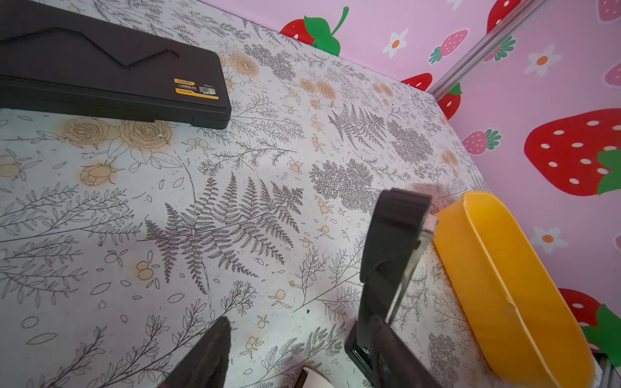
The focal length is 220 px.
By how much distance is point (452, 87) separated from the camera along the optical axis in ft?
2.246

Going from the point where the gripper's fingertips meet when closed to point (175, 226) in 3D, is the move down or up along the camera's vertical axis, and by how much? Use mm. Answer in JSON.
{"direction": "up", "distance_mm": 33}

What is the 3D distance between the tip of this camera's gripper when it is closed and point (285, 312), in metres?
0.108

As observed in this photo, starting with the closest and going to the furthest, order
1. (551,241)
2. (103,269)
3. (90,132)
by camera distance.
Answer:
(103,269)
(90,132)
(551,241)

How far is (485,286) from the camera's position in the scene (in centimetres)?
27.2

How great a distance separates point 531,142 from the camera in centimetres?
54.4

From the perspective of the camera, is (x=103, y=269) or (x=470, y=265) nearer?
(x=103, y=269)

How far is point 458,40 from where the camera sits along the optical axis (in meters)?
0.576

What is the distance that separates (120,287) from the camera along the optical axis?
14.9 cm

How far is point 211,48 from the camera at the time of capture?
0.291 metres

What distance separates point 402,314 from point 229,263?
20.6 cm

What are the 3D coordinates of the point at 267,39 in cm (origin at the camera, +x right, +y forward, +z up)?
(-5.7, 36.5, 25.8)

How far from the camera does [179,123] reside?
0.732ft

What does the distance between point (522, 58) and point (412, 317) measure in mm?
704

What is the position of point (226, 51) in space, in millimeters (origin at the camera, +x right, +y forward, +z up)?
(-106, 304, 199)

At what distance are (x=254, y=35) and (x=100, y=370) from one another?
41.7cm

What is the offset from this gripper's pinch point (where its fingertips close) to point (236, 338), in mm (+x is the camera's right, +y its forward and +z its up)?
(-50, 74, -47)

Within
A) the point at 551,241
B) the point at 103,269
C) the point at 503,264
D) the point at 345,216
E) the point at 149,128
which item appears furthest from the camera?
the point at 551,241

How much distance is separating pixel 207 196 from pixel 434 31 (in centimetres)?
65.4

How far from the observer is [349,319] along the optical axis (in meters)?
0.219

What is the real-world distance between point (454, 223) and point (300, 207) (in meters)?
0.227

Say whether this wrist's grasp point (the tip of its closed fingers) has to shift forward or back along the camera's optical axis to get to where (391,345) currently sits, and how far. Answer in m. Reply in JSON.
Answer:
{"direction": "back", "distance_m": 0.021}

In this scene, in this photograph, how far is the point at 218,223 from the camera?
199 millimetres

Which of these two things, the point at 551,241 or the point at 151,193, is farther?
the point at 551,241

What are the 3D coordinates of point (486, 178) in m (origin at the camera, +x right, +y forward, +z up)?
(0.532, 0.624, 0.067)

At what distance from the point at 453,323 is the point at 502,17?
71.9 cm

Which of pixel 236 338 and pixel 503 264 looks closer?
pixel 236 338
